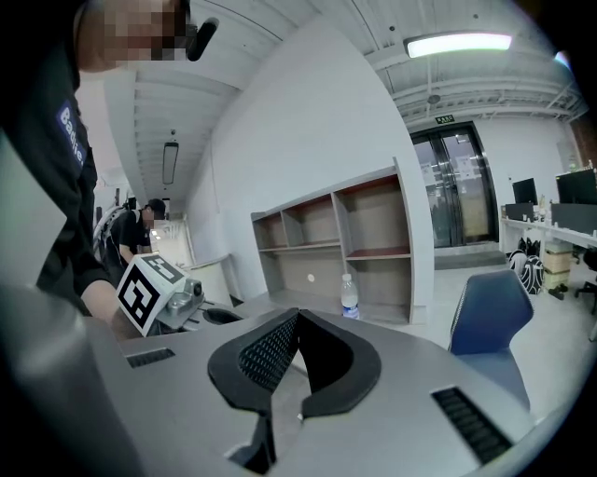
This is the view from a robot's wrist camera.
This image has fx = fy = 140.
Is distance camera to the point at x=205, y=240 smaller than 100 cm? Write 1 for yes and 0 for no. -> 0
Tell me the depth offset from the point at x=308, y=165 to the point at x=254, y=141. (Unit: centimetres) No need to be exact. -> ~26 cm
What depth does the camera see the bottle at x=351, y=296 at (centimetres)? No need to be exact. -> ~49 cm
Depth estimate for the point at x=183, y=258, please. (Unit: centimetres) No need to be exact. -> ~385 cm
